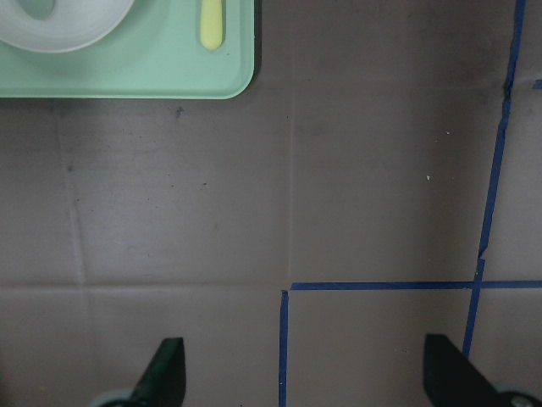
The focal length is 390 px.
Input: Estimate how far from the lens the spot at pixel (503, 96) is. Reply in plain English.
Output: From the lens, the spot at pixel (503, 96) is about 0.42m away.
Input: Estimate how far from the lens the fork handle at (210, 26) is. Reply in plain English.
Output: From the lens, the fork handle at (210, 26) is about 0.39m away.
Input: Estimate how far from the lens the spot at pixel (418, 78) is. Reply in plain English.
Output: From the lens, the spot at pixel (418, 78) is about 0.41m away.
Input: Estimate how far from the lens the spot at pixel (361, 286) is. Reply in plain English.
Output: From the lens, the spot at pixel (361, 286) is about 0.48m away.
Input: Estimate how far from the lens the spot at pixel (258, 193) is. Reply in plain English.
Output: From the lens, the spot at pixel (258, 193) is about 0.45m away.
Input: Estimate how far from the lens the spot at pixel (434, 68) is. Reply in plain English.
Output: From the lens, the spot at pixel (434, 68) is about 0.41m away.
